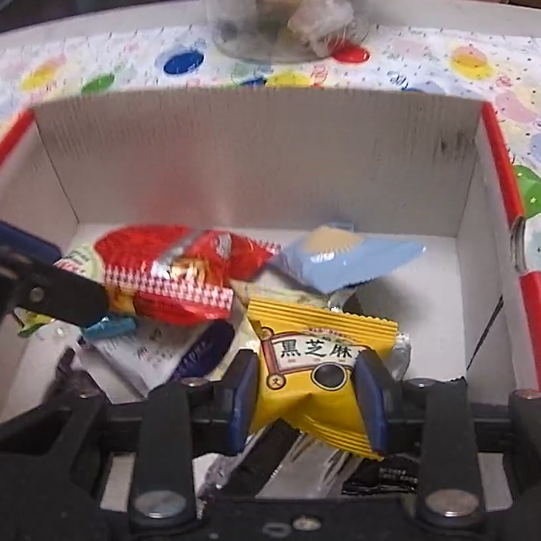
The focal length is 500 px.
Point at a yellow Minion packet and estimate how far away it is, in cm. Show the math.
Position in the image: (309, 346)
Edge pixels: (302, 431), (324, 309)
Size in pixels = √((324 − 302)² + (431 − 309)²) = 124 px
Real size ≈ 4.0 cm
Distance = focal length × real size ÷ size in pixels = 500 × 4.0 ÷ 124 = 16.1 cm
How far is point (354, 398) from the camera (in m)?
0.14
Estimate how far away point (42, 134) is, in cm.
28.6
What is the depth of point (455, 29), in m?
0.54
